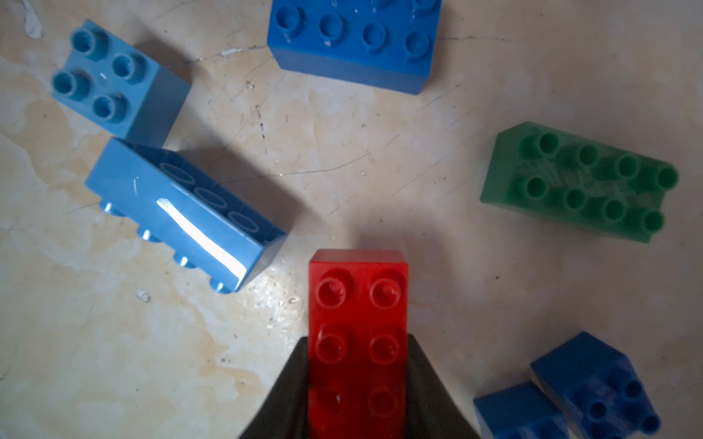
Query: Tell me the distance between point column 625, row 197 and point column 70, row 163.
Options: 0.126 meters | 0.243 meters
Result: 0.243 meters
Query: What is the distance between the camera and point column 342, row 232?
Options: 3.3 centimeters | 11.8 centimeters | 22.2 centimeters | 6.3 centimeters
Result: 11.8 centimeters
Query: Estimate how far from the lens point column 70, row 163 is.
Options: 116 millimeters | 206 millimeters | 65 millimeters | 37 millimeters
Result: 116 millimeters
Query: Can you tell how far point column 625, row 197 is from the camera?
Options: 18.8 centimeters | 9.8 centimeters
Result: 9.8 centimeters
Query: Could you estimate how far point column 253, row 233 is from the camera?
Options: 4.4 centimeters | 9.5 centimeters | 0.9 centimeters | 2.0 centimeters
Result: 9.5 centimeters
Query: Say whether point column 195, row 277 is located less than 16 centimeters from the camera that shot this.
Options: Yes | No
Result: Yes
